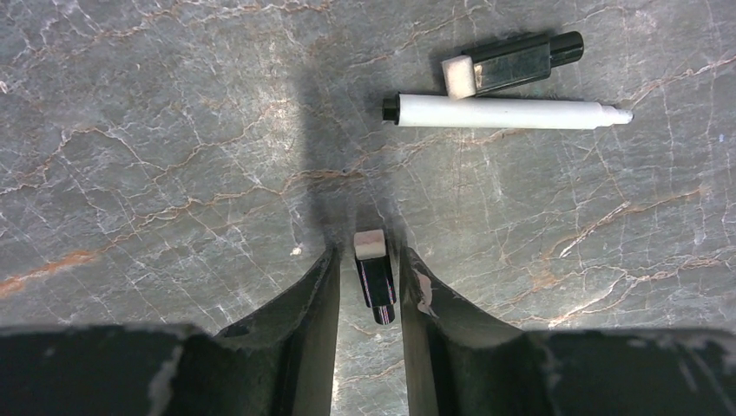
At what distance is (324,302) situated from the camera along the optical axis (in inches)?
3.75

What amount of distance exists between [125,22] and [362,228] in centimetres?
9.9

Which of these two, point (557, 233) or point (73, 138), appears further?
point (557, 233)

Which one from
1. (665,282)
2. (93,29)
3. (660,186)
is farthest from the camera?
(665,282)

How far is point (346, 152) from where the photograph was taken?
0.130 metres

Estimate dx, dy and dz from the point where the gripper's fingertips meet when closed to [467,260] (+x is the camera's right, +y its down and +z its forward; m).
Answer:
(0.040, 0.002, 0.005)

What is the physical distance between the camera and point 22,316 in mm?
157

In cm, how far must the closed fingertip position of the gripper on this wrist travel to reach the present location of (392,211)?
2.1

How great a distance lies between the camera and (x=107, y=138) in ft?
0.408

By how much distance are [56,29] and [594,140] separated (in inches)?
6.90

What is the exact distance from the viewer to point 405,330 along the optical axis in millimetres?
116

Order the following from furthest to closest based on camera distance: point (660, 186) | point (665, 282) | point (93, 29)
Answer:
point (665, 282) > point (660, 186) > point (93, 29)

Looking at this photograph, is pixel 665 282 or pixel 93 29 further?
pixel 665 282

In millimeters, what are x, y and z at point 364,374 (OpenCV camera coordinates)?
(-4, 81, 183)

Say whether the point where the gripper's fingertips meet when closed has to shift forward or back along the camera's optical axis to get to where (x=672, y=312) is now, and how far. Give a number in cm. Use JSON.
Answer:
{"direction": "forward", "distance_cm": 2.4}

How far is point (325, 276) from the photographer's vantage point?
110 mm

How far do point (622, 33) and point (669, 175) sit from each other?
0.059 meters

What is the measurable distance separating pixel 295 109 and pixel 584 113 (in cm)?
9.4

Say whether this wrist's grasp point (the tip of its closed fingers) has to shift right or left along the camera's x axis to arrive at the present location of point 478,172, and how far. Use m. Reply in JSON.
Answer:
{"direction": "right", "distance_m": 0.040}

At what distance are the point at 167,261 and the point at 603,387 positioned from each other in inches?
6.09

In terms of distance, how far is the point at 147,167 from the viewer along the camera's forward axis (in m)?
0.130

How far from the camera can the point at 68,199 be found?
0.134m

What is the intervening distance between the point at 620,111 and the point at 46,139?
190mm

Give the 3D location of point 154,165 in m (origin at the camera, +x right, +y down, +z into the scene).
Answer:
(-0.076, -0.015, 0.129)

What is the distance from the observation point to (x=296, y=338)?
0.067 metres

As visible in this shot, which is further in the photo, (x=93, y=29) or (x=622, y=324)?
(x=622, y=324)

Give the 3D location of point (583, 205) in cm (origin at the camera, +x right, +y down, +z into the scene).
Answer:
(8.1, -0.1, 14.5)
